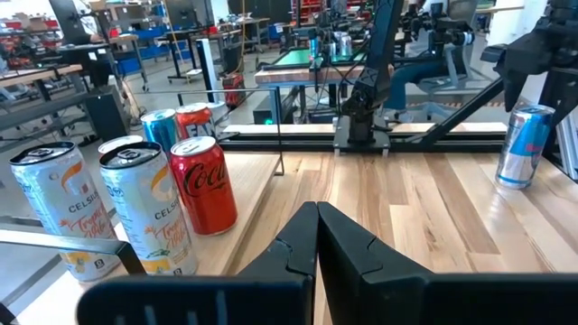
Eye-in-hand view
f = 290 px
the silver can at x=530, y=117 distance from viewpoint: 44 cm
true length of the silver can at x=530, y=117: 14 cm
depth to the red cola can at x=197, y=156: 34 cm
